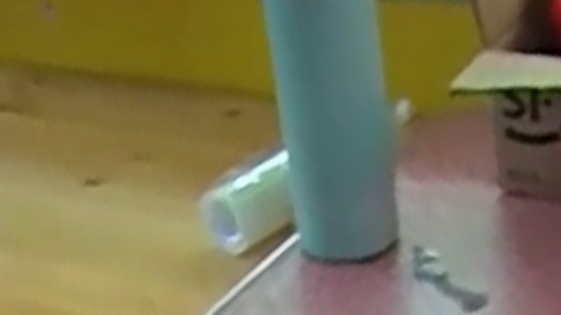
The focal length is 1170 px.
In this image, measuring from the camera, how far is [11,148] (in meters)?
1.085

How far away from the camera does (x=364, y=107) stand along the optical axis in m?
0.706

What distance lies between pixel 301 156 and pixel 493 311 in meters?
0.150

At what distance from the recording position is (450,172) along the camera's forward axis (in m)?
0.833

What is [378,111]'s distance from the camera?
2.334ft

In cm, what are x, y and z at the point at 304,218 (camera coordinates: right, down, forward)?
(1.5, 3.8, 73.7)

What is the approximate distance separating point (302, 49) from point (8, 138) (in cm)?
50.5

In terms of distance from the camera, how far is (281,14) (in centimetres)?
65.8

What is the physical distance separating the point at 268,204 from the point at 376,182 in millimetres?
116

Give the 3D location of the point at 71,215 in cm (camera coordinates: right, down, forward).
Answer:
(-16.4, 4.5, 94.6)

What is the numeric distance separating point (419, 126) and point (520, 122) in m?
0.164

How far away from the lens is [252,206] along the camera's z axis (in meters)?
0.820

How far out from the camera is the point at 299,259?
75.3 cm

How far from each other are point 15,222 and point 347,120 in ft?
1.258

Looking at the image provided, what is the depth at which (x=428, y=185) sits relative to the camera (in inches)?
32.34

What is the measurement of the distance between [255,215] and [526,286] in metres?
0.218

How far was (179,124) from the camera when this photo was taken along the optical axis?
1.031m

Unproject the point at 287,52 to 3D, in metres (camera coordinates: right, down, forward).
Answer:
(0.004, -0.061, 0.676)
